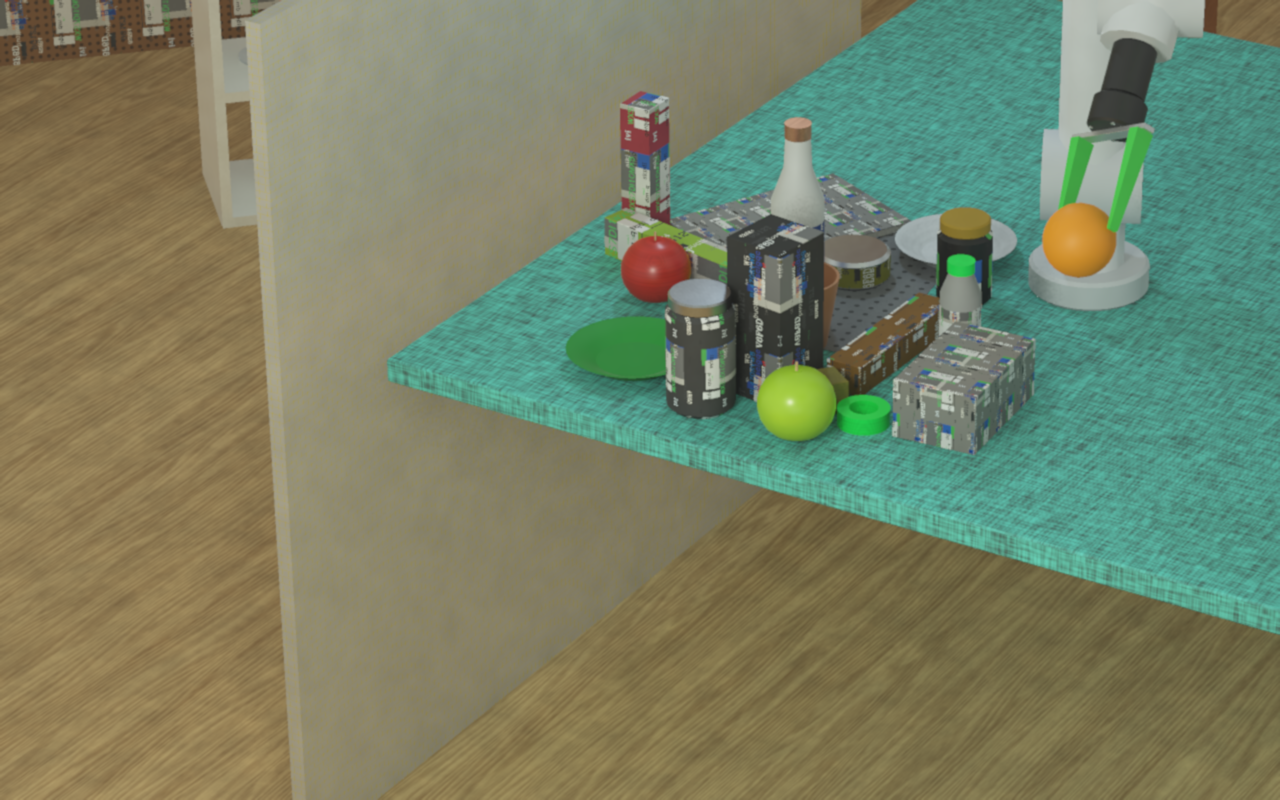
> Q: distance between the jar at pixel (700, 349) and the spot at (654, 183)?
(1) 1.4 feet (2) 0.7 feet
(1) 1.4 feet
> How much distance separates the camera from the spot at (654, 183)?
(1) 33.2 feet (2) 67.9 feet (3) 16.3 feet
(3) 16.3 feet
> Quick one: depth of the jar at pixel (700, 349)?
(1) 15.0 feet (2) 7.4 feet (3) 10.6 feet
(1) 15.0 feet
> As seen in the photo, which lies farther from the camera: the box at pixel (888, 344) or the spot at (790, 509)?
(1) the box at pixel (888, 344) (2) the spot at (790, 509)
(2) the spot at (790, 509)
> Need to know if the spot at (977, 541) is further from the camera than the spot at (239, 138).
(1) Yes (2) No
(2) No
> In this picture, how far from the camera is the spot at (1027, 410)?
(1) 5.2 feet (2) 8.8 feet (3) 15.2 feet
(3) 15.2 feet
